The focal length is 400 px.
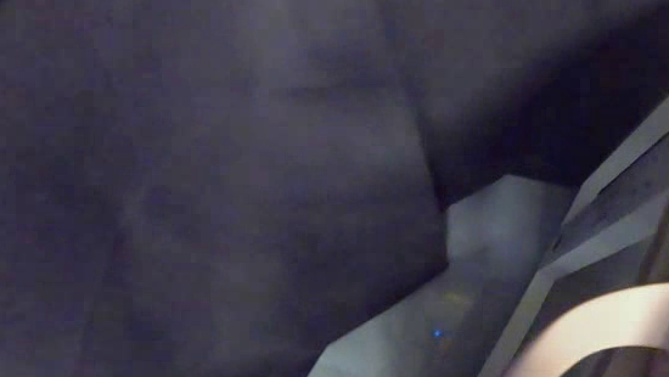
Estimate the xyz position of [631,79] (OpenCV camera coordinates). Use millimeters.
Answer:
(463, -241, 505)

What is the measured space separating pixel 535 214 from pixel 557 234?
0.232 ft

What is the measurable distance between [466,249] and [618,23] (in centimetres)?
58.6

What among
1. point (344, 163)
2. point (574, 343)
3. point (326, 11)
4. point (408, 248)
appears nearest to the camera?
point (574, 343)

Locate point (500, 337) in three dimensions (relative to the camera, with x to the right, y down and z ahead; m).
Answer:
(0.319, 0.337, 0.681)

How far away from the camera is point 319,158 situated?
1.221ft

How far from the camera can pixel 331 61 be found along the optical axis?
30.1cm

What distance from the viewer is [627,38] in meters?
0.438

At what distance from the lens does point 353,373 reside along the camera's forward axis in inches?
29.28

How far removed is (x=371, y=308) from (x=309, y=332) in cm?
13.2

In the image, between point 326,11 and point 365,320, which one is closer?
point 326,11

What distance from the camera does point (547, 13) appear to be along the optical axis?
16.31 inches

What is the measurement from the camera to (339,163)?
386 mm

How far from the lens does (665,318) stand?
8.1 centimetres

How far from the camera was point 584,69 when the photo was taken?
506 millimetres

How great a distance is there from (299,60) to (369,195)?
206 mm

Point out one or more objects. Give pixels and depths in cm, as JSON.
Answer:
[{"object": "handle", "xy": [556, 350], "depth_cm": 9.0}]

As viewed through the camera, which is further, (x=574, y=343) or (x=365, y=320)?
(x=365, y=320)
